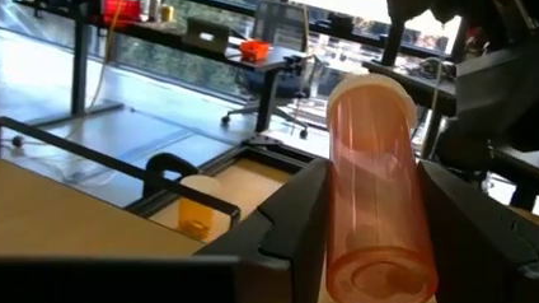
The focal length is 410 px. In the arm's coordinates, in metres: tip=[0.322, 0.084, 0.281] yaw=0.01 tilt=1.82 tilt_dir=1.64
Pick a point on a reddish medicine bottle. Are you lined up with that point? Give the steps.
Reddish medicine bottle: at (375, 191)
Where the gripper would land, going straight down: (370, 179)
Offset right in the picture ~ 0.000 m
Offset up in the picture ~ -0.013 m
Picture right, in the arm's axes = (cos(yaw), sin(yaw)) = (cos(0.01), sin(0.01)) = (1.000, 0.010)
Picture up, in the arm's axes = (-sin(yaw), cos(yaw)) = (-0.010, 1.000)
Move = offset right * picture right + offset up * picture up = 0.000 * (1.000, 0.010) + (-0.013) * (-0.010, 1.000) = (0.000, -0.013) m
Goal = tip + move = (0.322, 0.084) + (0.000, -0.013) = (0.322, 0.071) m
Length of the move = sqrt(0.000**2 + (-0.013)**2) = 0.013 m
Lined up (within 0.02 m)? 0.013 < 0.02, so yes
